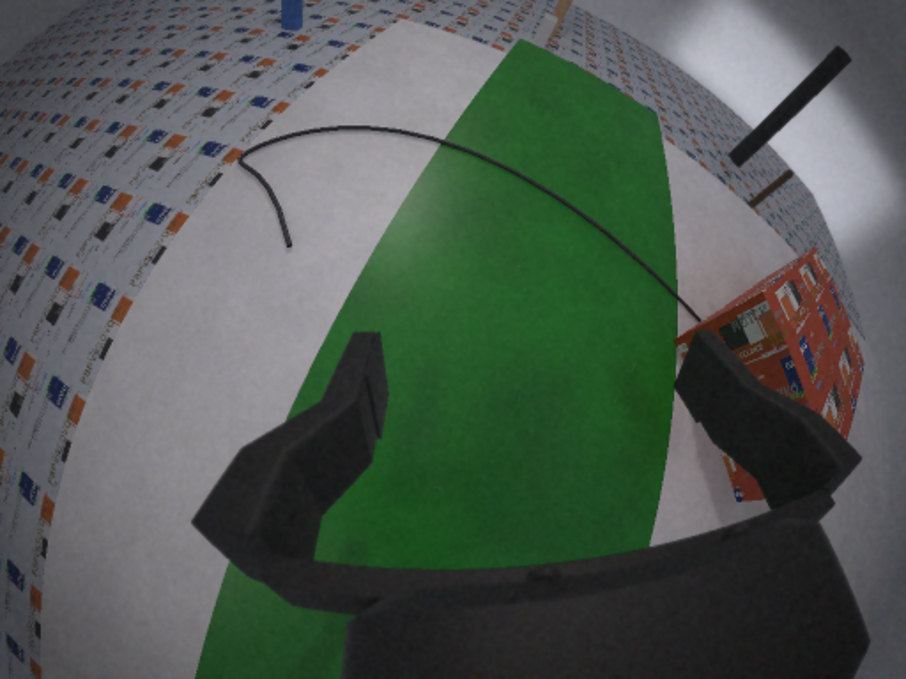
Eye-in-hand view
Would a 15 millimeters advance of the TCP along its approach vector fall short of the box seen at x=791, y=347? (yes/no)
yes
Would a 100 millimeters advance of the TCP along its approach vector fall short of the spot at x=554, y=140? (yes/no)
yes
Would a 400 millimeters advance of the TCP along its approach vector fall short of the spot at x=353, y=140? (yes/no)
no
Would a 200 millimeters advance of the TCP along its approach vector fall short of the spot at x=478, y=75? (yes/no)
yes
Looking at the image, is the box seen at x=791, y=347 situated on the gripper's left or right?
right
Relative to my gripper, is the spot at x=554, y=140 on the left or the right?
Right, no doubt.
